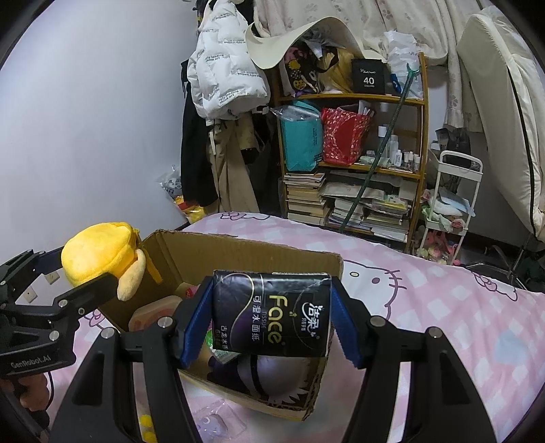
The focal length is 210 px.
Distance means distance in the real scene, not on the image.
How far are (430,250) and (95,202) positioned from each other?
166.5 cm

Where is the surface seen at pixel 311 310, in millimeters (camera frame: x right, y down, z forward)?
(21, 43, 99)

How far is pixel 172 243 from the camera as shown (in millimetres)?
269

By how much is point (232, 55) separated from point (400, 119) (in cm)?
83.7

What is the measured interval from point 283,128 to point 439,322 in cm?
89.8

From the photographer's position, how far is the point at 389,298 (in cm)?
25.7

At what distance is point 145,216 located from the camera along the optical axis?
3.457 ft

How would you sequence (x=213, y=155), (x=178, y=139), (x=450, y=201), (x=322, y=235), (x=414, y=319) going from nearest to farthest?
(x=414, y=319), (x=322, y=235), (x=450, y=201), (x=213, y=155), (x=178, y=139)

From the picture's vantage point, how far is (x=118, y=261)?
0.118 m

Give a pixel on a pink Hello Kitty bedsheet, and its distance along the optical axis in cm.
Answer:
(425, 300), 24.1 cm

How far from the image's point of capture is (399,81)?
58.2 cm

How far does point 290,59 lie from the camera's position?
703 millimetres

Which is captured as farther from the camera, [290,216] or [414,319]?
[290,216]

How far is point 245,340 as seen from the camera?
0.324ft

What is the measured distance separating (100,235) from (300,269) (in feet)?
0.626

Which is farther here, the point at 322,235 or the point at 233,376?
the point at 322,235

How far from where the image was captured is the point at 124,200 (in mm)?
930

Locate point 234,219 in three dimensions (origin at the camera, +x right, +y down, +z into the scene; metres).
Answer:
(-0.093, -0.016, 0.534)

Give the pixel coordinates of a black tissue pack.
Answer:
(272, 313)
